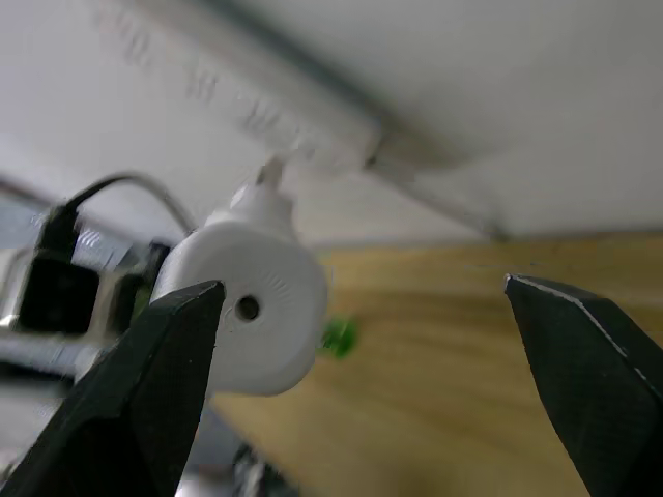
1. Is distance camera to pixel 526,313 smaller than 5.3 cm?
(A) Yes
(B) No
(B)
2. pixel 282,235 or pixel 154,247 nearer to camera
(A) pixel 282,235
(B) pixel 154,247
(A)
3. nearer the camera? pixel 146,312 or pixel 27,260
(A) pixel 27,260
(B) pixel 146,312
(B)
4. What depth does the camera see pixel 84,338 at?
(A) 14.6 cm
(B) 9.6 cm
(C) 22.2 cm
(C)
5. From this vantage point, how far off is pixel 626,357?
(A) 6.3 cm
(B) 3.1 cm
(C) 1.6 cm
(A)
